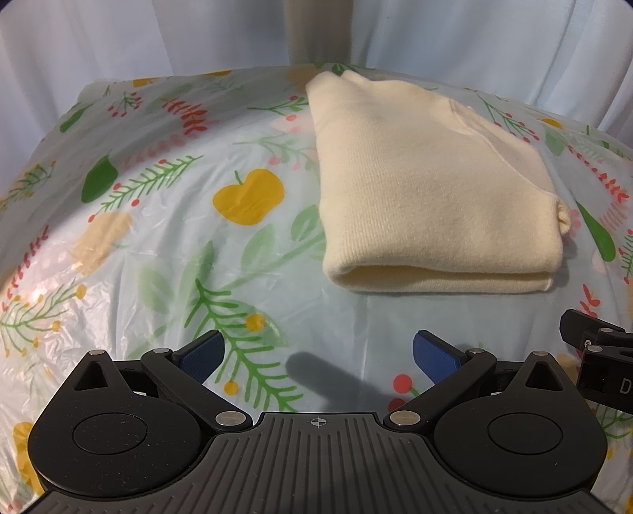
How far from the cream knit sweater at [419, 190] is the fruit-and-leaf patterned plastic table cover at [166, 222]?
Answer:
0.209 meters
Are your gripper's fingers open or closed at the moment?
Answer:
Open.
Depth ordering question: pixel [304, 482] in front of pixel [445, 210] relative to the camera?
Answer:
yes
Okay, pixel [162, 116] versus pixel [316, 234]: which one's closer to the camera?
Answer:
pixel [316, 234]
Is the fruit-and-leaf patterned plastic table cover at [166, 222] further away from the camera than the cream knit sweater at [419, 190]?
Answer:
yes
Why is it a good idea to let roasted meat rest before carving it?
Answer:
Resting helps the meat keep more of its juices when it is cut.
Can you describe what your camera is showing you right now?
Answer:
I see a folded, cream knitted garment lying on a shiny plastic cover printed with fruit, leaves and berries. Pale, sheer-looking fabric hangs behind it. My dark gripper is in the foreground, with nothing held between its fingers.
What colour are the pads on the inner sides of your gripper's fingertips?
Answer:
Dark blue.
